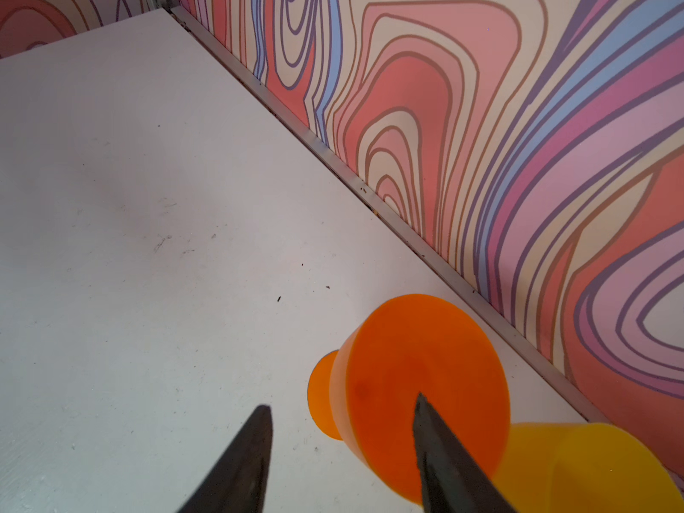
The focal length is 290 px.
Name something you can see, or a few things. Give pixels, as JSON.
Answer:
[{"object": "yellow glass", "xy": [588, 466]}, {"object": "orange wine glass", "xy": [424, 382]}]

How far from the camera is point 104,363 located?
24.9 centimetres

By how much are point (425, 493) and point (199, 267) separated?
11.02 inches

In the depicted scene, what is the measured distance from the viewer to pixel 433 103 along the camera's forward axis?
11.08 inches

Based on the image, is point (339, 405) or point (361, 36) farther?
point (361, 36)

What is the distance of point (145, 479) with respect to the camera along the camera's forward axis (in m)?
0.23

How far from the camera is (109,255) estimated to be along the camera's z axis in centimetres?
28.3

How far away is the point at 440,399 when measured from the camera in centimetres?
15.0

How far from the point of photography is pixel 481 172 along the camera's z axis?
28.9 cm

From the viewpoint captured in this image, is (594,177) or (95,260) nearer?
(594,177)

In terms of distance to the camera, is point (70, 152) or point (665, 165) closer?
point (665, 165)

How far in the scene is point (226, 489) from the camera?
0.06 m

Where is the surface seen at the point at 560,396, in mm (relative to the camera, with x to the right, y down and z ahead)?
(248, 149, 330)

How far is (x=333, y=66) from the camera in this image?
0.33 metres

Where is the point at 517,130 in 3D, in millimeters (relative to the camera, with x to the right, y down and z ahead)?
(149, -101, 247)

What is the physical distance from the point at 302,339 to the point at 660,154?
30.9 cm

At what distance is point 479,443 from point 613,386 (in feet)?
1.01

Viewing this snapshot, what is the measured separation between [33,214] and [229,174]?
191 mm
